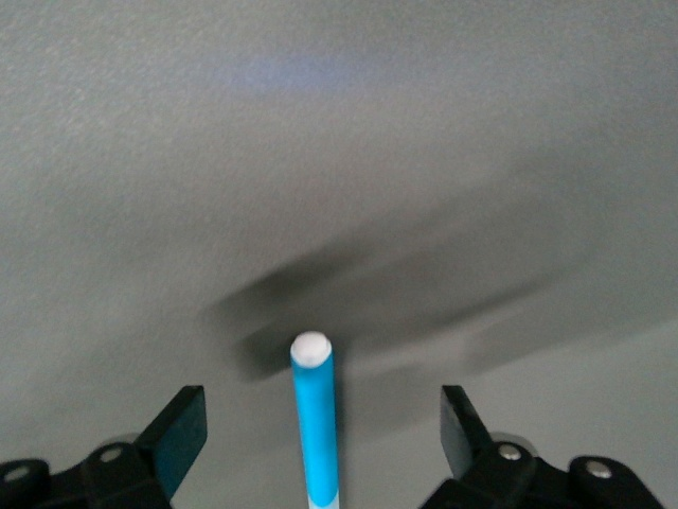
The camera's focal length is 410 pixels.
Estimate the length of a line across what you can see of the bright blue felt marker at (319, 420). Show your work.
Actual size ≈ 1.4 cm
Edges: (299, 422), (335, 419)
Size in the image = √((335 − 299)² + (422 − 419)²) = 36 px
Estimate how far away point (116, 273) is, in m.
0.133
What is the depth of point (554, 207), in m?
0.130
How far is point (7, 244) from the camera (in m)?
0.127
